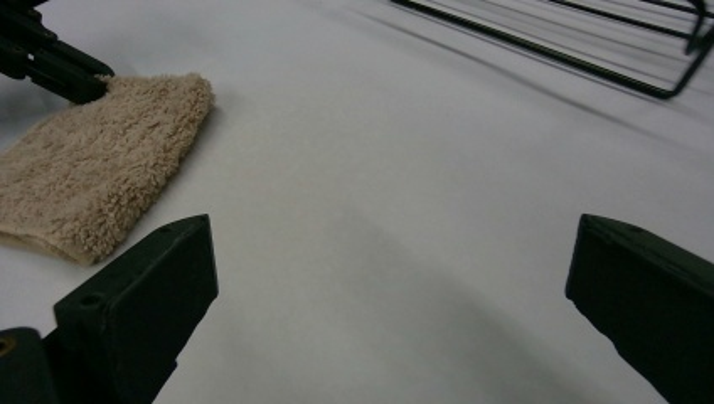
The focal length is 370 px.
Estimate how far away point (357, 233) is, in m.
0.17
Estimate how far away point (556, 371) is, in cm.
12.2
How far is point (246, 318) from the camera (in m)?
0.15
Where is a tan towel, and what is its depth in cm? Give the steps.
Position in the image: (88, 167)
Edge pixels: (22, 245), (162, 76)
Size in the image = sqrt((162 - 22)^2 + (245 - 76)^2) = 219 px
Real size ≈ 12.3 cm
Depth = focal length * real size / size in the image = 370 * 12.3 / 219 = 20.8 cm
